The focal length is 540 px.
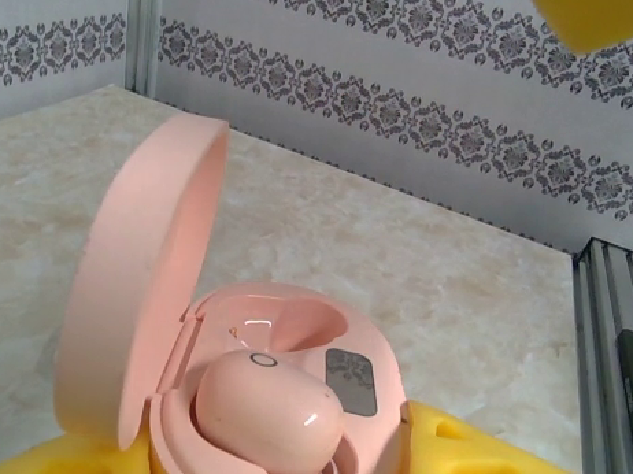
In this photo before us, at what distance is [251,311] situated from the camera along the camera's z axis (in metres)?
0.107

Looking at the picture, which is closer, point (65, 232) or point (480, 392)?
point (480, 392)

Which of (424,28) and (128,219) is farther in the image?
(424,28)

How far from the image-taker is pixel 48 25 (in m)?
0.686

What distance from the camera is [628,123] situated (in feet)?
2.212

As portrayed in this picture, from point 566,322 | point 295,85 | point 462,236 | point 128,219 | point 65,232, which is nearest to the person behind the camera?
point 128,219

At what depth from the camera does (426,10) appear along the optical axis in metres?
0.700

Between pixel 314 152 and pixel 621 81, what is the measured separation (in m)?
0.407

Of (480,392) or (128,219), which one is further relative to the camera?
(480,392)

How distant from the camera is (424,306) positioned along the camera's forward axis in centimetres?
52.7

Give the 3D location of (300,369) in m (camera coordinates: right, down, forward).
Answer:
(-0.003, 0.021, 0.085)

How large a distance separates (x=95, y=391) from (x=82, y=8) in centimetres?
80.2

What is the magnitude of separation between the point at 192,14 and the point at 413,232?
482 millimetres

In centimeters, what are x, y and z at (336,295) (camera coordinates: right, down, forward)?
(1.8, 5.5, 50.8)

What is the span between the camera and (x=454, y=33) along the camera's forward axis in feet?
2.297

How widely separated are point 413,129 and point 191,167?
724mm

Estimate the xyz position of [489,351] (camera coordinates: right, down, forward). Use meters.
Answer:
(0.154, 0.102, 0.493)

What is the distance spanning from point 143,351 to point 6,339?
0.363 meters

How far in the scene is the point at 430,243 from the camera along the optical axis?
634mm

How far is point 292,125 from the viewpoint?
2.734 ft

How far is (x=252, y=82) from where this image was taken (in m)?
0.828

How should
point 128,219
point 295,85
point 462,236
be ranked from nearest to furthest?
1. point 128,219
2. point 462,236
3. point 295,85

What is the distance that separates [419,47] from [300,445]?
28.25 inches
